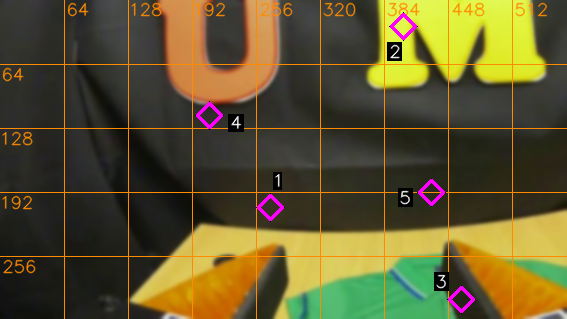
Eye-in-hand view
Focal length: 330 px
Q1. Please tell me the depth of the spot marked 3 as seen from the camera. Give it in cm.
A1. 10.4

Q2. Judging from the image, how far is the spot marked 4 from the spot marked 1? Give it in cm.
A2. 25.4

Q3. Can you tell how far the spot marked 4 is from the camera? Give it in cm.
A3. 64.9

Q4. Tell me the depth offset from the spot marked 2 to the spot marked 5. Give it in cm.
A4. 9.6

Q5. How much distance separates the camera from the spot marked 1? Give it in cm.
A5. 70.2

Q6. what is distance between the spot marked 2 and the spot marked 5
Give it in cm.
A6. 35.9

